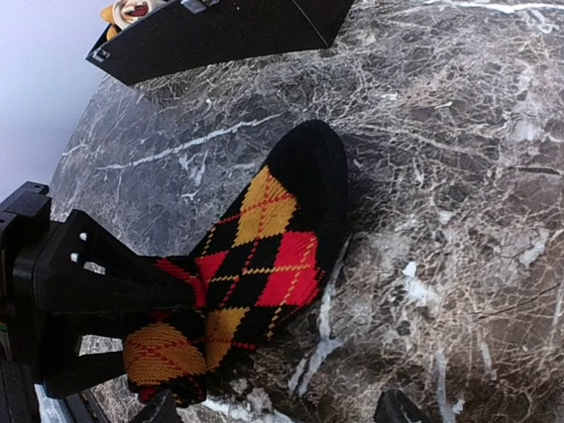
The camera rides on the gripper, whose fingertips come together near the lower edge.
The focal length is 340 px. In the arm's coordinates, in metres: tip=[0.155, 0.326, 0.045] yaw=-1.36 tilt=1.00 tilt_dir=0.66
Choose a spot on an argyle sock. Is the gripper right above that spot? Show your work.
Argyle sock: pixel (266, 258)
Where the gripper would land: (335, 401)
Offset right in the image ≈ -0.031 m
Offset up in the image ≈ 0.066 m
Image right, in the arm's axes = (cos(yaw), sin(yaw)) = (cos(-1.36), sin(-1.36)) = (0.209, -0.978)
Image up, in the arm's axes = (-sin(yaw), cos(yaw)) = (0.978, 0.209)
Move = offset right * image right + offset up * image up = -0.031 * (0.209, -0.978) + 0.066 * (0.978, 0.209) = (0.058, 0.044) m
Goal = tip + move = (0.155, 0.326) + (0.058, 0.044) = (0.213, 0.370) m
Length of the move = sqrt(0.058^2 + 0.044^2) = 0.073 m
Lined up (within 0.02 m)? 0.073 >= 0.02, so no
